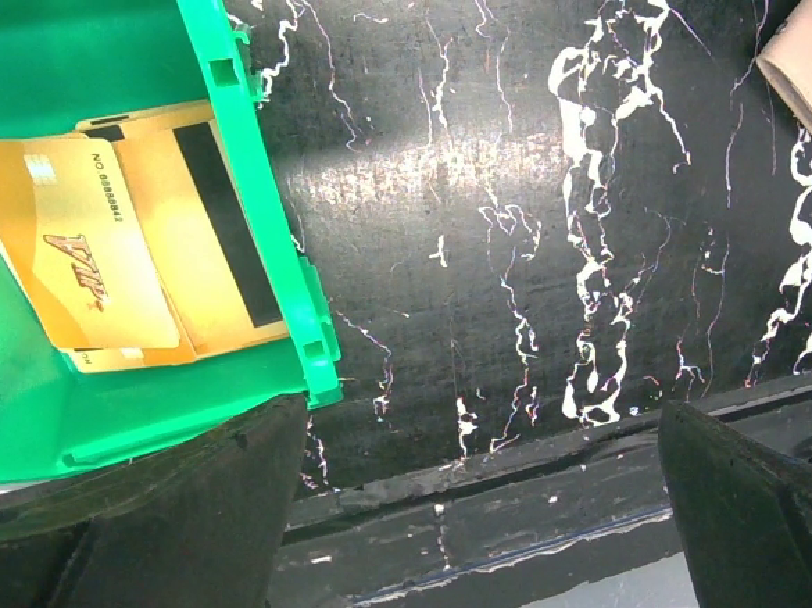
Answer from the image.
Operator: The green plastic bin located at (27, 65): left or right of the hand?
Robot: Left
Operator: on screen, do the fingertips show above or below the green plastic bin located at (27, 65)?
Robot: Below
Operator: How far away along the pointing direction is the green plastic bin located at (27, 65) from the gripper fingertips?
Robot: 12.0 cm
